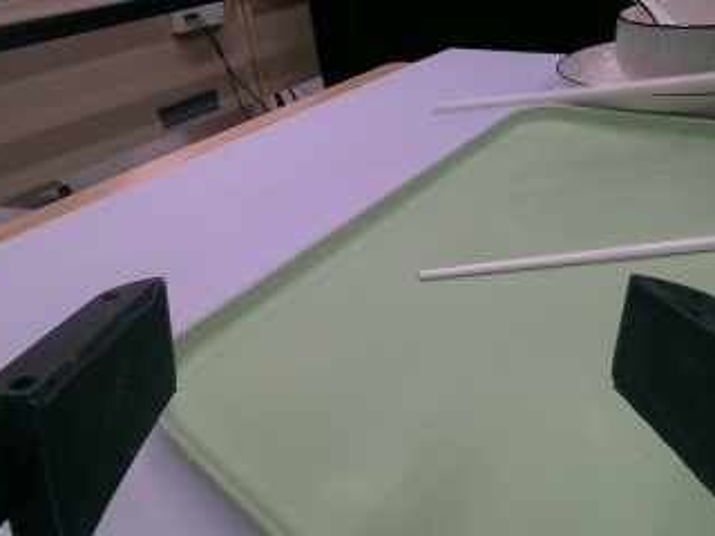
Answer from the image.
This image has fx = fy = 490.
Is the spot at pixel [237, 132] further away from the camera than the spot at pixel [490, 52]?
No

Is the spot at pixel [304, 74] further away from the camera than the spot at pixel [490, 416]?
Yes

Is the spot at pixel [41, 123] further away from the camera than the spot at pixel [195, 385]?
Yes

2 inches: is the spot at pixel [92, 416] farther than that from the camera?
Yes

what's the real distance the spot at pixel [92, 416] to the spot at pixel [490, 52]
~26.4 inches

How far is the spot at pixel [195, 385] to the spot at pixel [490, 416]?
~4.8 inches

